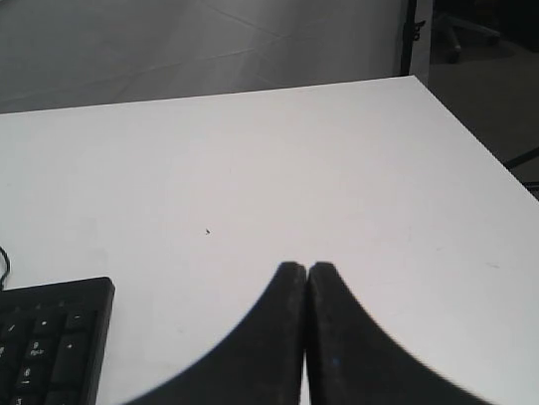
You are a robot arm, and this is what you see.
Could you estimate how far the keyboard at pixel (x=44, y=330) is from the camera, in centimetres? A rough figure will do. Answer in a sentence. The distance between the camera and the keyboard at pixel (x=44, y=330) comes out to 29 centimetres.
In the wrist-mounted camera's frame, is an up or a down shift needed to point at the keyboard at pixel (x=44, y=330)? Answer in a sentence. In image space, the end effector points at the keyboard at pixel (x=44, y=330) after moving down.
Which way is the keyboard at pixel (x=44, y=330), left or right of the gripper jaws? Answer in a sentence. To center on the keyboard at pixel (x=44, y=330), the arm must translate left.
